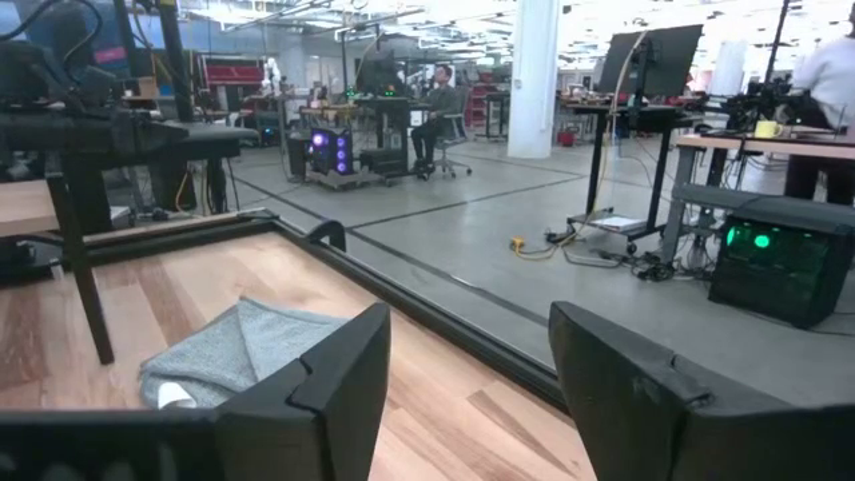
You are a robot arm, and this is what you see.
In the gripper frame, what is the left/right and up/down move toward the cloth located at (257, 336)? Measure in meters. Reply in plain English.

It's 0.180 m to the left and 0.179 m down.

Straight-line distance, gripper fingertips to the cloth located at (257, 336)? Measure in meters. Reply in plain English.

My estimate: 0.370 m.

